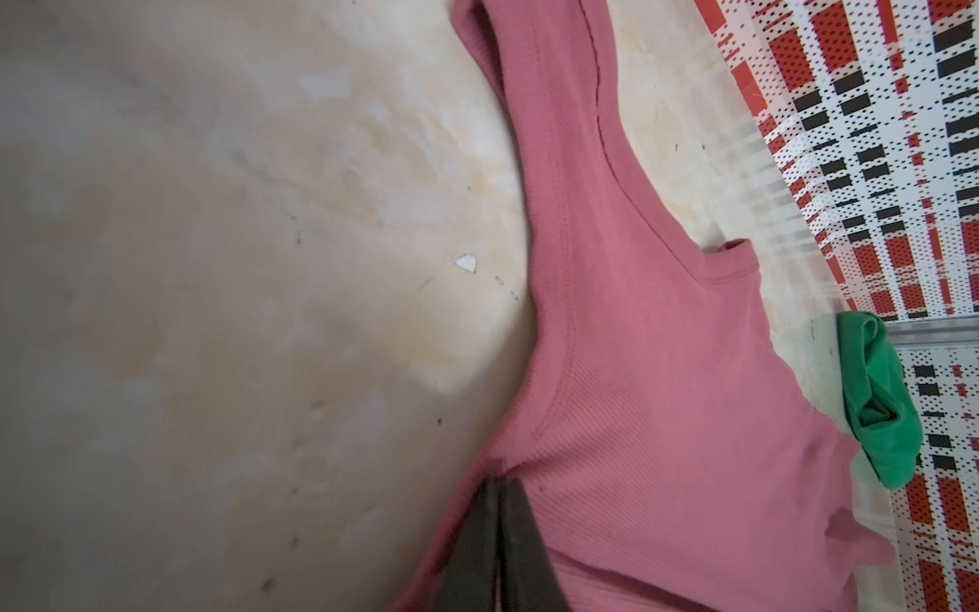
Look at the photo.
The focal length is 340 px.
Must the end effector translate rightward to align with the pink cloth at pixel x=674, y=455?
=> Yes.
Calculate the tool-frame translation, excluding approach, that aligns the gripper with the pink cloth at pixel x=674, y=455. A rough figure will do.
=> Go 8 cm right and 3 cm down.
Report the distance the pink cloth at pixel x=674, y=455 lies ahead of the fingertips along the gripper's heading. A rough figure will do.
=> 4 cm or so.
